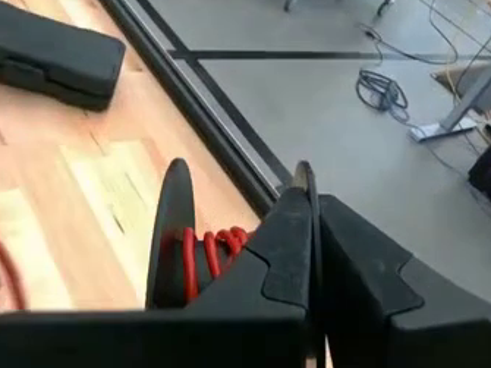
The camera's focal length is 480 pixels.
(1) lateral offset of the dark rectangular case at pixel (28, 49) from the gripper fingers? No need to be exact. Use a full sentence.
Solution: The TCP must translate sideways to align with the dark rectangular case, by 9 inches to the left.
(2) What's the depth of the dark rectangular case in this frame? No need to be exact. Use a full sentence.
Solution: The dark rectangular case lies at roughly 17 inches from the camera.
